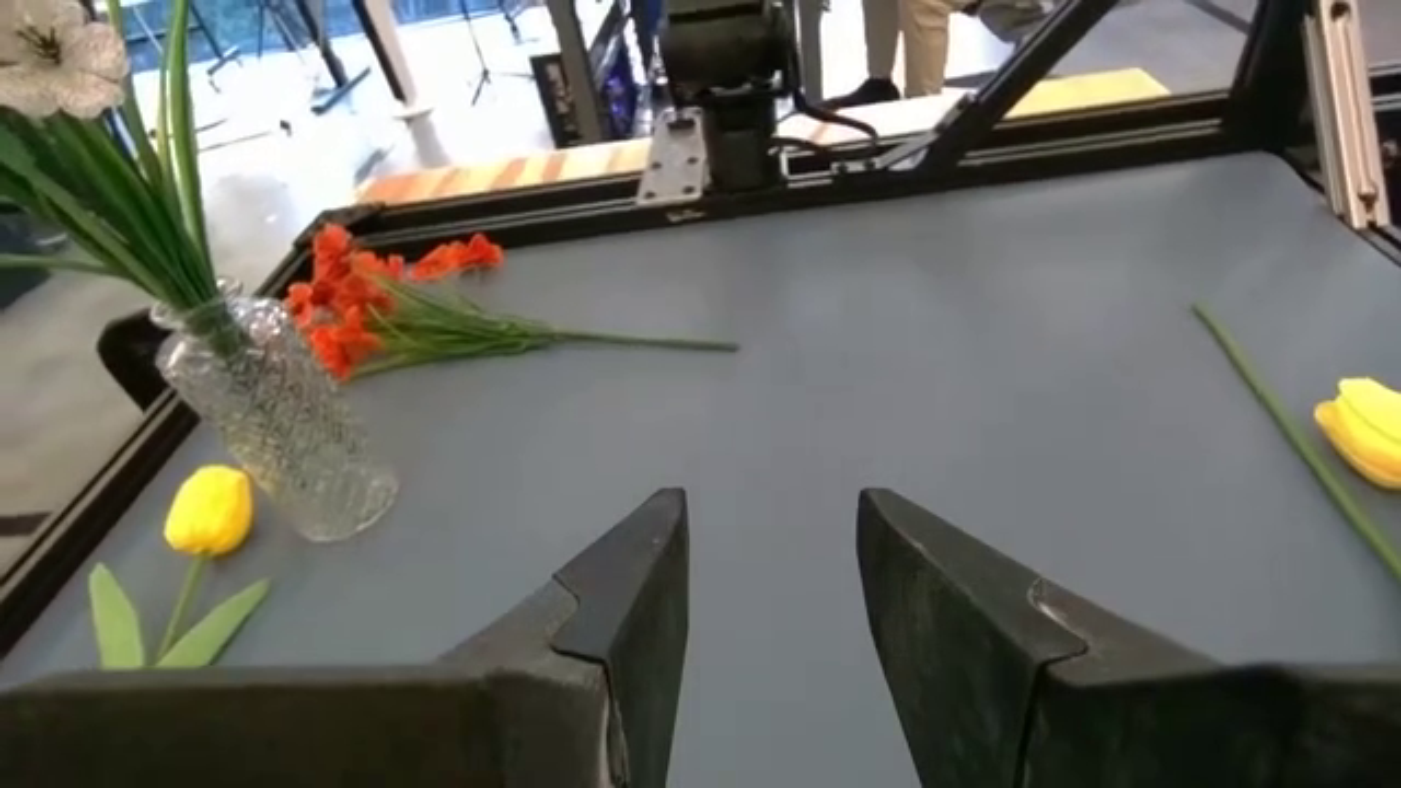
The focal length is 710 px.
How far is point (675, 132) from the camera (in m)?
0.629
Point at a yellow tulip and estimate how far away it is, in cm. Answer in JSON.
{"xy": [211, 506], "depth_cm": 34.9}
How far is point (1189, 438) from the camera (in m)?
0.322
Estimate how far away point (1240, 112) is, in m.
0.494
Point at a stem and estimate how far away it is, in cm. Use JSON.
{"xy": [1345, 502], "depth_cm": 28.5}
